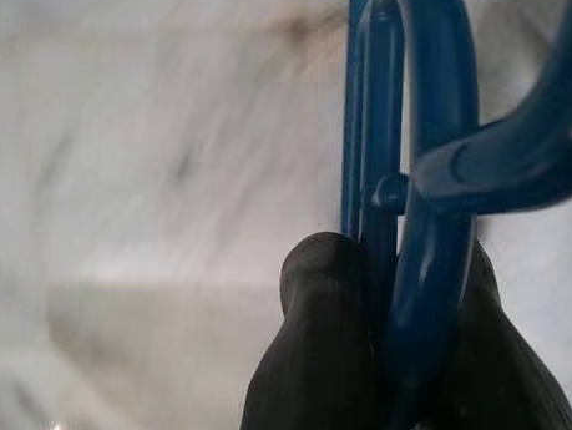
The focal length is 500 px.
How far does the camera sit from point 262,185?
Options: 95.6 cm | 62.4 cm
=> 62.4 cm
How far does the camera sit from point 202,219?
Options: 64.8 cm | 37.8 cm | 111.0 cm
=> 64.8 cm
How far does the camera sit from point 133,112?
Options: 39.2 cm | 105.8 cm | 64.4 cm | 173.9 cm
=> 64.4 cm
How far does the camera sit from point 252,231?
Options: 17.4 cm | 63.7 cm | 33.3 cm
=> 63.7 cm
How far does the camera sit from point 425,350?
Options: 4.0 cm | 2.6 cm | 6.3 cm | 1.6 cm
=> 6.3 cm
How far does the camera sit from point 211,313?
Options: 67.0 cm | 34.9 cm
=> 67.0 cm
